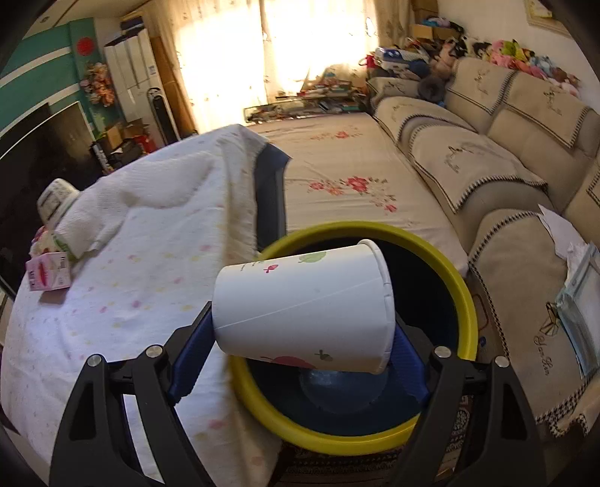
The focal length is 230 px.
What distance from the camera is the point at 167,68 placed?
1.805m

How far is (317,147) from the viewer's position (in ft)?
4.980

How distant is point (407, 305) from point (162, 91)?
2744mm

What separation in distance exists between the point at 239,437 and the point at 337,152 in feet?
5.074

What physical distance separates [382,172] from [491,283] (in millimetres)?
875

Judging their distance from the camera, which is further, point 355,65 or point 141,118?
point 355,65

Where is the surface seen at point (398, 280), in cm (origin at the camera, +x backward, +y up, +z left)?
(-25.4, -4.2, -11.9)

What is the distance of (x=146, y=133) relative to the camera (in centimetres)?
186.5

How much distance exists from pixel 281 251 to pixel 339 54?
8.969ft

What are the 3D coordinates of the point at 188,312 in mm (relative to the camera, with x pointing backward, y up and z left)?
(-156, -51, 83)

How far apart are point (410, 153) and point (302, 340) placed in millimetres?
1329

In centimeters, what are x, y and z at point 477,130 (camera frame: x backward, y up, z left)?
(-105.3, 77.4, -120.7)

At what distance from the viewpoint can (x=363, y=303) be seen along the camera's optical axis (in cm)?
8.8

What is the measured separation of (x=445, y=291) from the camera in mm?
198

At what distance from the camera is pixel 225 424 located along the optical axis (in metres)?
0.102

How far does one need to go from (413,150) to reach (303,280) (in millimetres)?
1286

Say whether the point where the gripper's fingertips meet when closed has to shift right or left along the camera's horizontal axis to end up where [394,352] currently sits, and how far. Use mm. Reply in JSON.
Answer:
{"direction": "right", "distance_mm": 40}

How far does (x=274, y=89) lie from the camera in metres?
2.260

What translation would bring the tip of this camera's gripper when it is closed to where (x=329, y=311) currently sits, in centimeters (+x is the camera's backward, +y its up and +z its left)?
(3.9, 1.0, -1.1)

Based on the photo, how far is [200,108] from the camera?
231.3 centimetres

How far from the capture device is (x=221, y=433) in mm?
97

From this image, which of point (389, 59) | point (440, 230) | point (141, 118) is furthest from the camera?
point (141, 118)

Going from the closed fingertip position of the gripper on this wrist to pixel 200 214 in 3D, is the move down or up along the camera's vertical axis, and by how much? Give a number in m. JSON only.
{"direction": "up", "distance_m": 0.069}

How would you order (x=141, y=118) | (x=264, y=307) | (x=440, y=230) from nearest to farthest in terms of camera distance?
(x=264, y=307) → (x=440, y=230) → (x=141, y=118)

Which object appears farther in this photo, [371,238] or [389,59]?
[389,59]

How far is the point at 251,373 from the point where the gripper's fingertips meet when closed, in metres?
0.101

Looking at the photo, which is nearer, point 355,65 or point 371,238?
point 371,238
